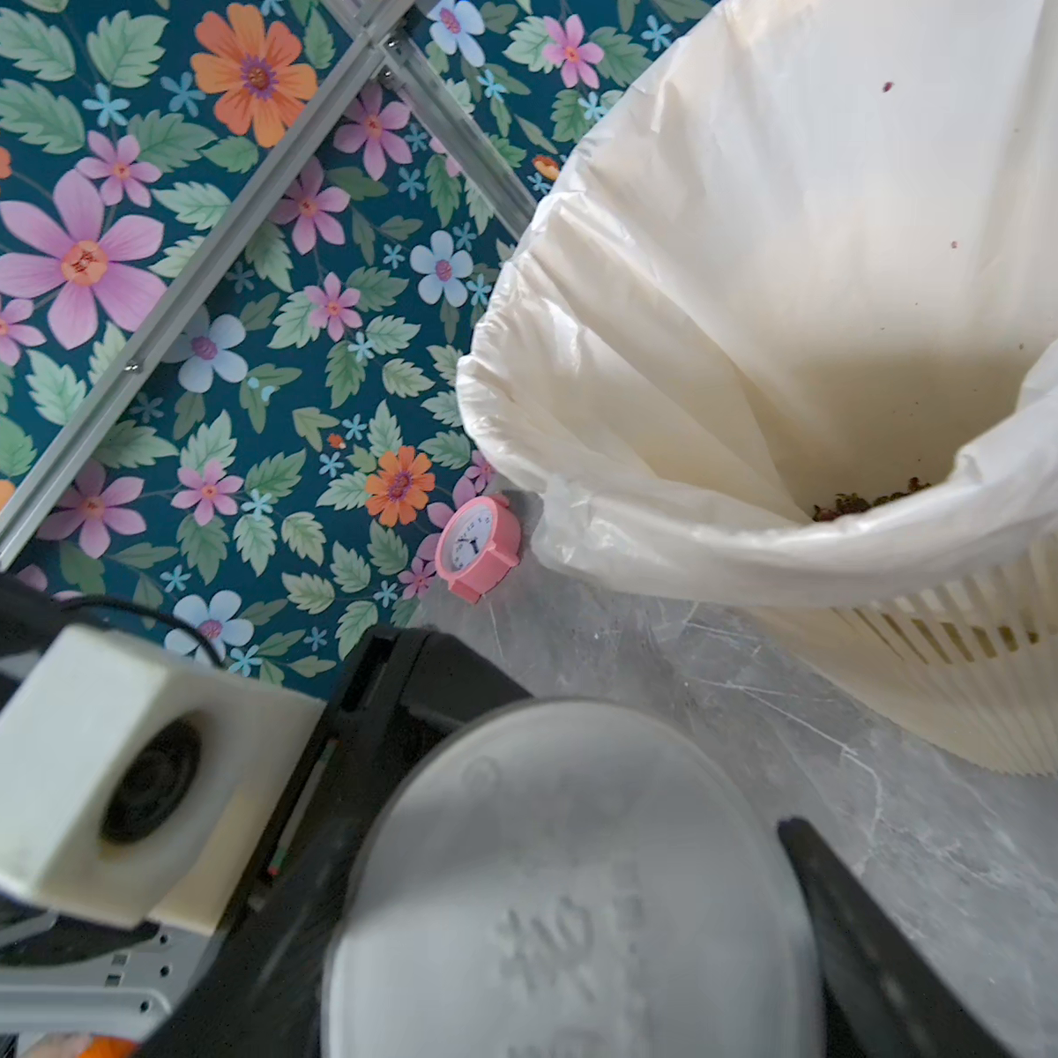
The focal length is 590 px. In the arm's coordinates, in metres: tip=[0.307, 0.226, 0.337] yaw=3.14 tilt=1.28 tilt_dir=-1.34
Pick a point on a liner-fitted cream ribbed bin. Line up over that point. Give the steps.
Liner-fitted cream ribbed bin: at (1017, 659)
Where the gripper would land: (977, 1019)
Offset right in the picture ≈ 0.076 m
Offset up in the picture ≈ 0.068 m
Picture right, in the arm's axes = (cos(yaw), sin(yaw)) = (cos(3.14), sin(3.14)) = (-1.000, 0.002)
Picture up, in the arm's axes = (-sin(yaw), cos(yaw)) = (-0.002, -1.000)
Move = offset right × picture right + offset up × picture up = 0.076 × (-1.000, 0.002) + 0.068 × (-0.002, -1.000) = (-0.076, -0.068) m
New position = tip + move = (0.307, 0.226) + (-0.076, -0.068) = (0.231, 0.158) m
Length of the move = √((-0.076)² + (-0.068)²) = 0.102 m
Lined up to begin with (within 0.02 m)? 0.102 ≥ 0.02, so no
